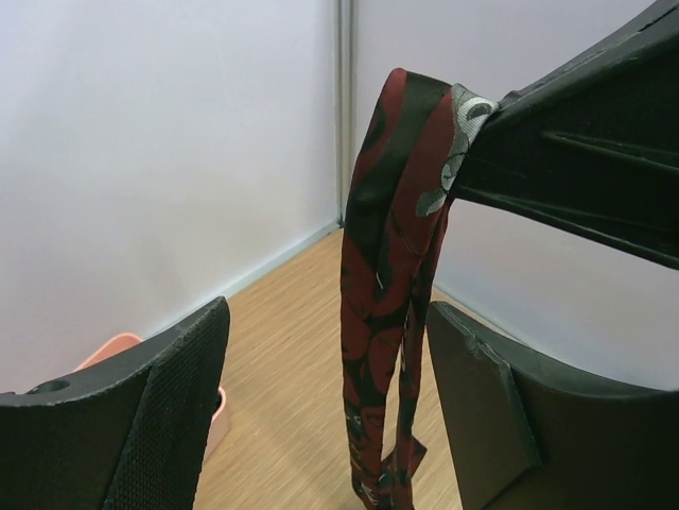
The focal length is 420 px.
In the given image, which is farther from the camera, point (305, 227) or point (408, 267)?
point (305, 227)

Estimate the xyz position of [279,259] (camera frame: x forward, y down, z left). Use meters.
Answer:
(0.909, 0.005, 0.133)

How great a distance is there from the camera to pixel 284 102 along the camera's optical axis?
737 mm

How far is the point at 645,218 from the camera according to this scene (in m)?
0.11

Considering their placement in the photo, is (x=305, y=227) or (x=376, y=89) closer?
(x=376, y=89)

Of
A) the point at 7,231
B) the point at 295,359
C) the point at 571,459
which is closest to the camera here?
the point at 571,459

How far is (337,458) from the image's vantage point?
60.7cm

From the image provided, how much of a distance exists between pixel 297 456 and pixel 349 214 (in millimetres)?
561

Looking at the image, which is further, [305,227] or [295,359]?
[305,227]

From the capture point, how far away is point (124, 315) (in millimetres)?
714

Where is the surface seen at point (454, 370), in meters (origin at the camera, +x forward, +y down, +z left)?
(0.116, 0.032, -0.032)

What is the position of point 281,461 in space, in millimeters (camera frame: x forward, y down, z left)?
(604, 297, 86)

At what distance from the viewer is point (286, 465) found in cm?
60.0

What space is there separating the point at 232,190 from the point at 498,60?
18.75 inches

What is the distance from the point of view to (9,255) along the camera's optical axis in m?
0.54

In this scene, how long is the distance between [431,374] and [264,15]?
0.63 meters

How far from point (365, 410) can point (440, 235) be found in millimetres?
110

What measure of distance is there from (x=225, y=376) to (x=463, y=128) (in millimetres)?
674

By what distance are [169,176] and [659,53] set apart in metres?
0.66

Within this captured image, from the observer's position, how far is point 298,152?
0.82m

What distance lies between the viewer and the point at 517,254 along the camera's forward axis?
723 millimetres

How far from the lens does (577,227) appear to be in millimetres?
118

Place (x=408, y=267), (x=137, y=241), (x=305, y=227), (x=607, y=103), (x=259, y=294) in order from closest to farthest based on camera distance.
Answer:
(x=607, y=103) < (x=408, y=267) < (x=137, y=241) < (x=259, y=294) < (x=305, y=227)
